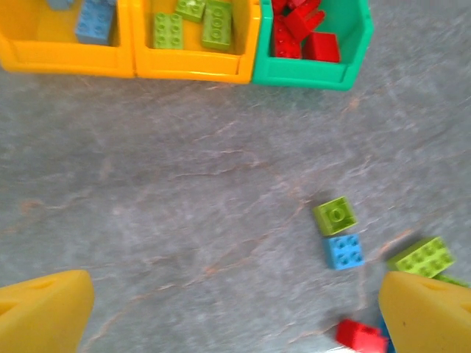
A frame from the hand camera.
Prompt: Is the blue brick at pixel x=344, y=254 in the direction the gripper goes when it moves right in the camera image?
Response: yes

Prompt: From the camera's view, can you rule out the lime green lego at pixel x=334, y=216 being to the left of the blue lego at pixel x=97, y=15?
Response: yes

Prompt: Would turning the camera to the right make the blue lego at pixel x=97, y=15 drift toward the edge of the frame?
Response: yes

